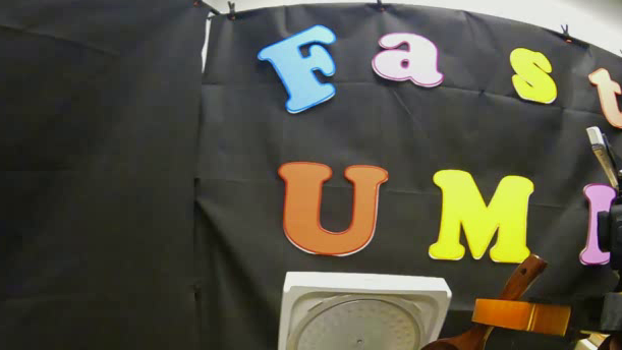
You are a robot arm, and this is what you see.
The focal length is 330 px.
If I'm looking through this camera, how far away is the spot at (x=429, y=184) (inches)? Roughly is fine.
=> 36 inches
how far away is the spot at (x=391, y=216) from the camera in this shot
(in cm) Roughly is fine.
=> 91 centimetres
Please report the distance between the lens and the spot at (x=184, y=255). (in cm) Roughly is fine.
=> 89 centimetres
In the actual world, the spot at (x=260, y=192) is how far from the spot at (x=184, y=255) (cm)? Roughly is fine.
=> 32 centimetres
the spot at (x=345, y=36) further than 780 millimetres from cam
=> yes
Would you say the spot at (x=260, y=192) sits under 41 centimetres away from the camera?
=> no
